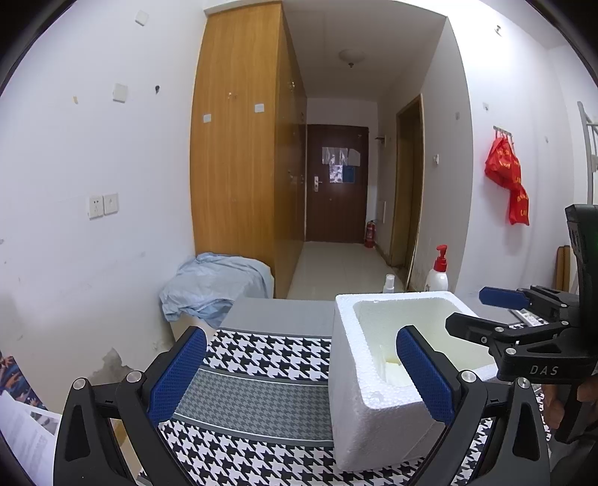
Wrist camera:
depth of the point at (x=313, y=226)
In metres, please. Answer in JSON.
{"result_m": 3.94}
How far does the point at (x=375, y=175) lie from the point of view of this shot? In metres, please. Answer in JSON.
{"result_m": 3.55}
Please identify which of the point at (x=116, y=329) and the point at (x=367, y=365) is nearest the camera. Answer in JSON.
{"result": "point at (x=367, y=365)"}
